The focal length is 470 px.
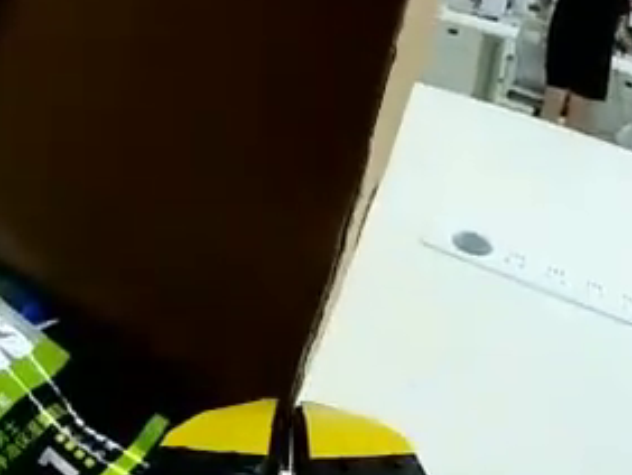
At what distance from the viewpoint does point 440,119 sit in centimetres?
77.7

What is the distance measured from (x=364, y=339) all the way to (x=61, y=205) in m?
0.211

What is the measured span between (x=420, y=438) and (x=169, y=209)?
0.624 ft

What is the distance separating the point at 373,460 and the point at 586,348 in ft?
1.040

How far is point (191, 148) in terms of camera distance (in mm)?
159

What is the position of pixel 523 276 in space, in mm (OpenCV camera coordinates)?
(188, 39, 401)

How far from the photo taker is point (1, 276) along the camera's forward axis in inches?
8.74

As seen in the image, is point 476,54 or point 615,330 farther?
point 476,54

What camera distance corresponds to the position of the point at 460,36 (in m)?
2.688

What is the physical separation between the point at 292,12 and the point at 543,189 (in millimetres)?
535

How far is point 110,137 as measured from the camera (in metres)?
0.175

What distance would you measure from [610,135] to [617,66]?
46.2 cm

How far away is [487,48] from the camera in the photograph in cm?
274.1

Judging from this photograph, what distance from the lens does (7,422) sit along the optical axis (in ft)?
0.466

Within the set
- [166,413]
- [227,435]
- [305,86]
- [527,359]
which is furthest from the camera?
[527,359]

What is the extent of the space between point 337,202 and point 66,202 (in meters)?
0.129

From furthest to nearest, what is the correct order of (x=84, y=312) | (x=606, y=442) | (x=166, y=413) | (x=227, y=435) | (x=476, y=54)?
(x=476, y=54), (x=606, y=442), (x=84, y=312), (x=166, y=413), (x=227, y=435)

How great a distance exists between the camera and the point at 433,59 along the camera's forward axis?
2.815m

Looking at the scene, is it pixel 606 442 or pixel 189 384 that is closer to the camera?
pixel 189 384

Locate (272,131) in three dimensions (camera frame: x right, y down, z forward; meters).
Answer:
(-0.014, -0.033, 0.146)

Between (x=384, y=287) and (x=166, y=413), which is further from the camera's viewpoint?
(x=384, y=287)

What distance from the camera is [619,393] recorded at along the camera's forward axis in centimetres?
28.3

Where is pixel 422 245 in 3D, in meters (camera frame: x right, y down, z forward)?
(0.098, 0.009, 0.429)
